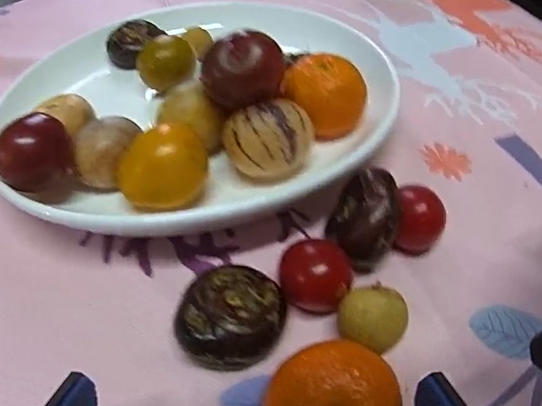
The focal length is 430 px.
Input: how wide the red tomato @ x=317, y=276 is in mm? Leave out the unit.
Output: 29
Input: For the red tomato @ x=317, y=276 and the plate, whose distance to the camera is larger?
Output: plate
